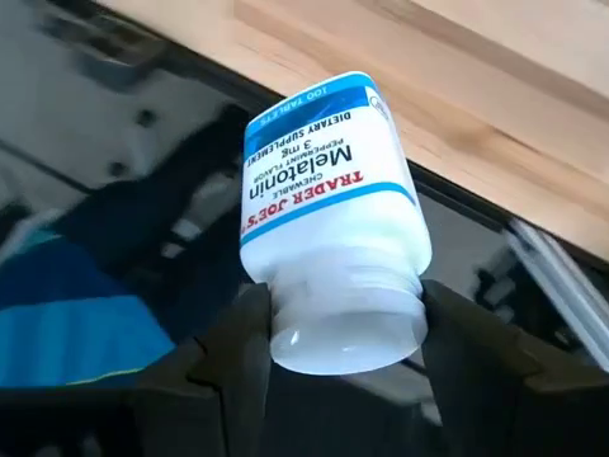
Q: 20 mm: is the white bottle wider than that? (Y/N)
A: Y
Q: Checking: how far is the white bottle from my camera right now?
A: Approx. 100 mm
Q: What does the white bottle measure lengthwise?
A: Approx. 84 mm
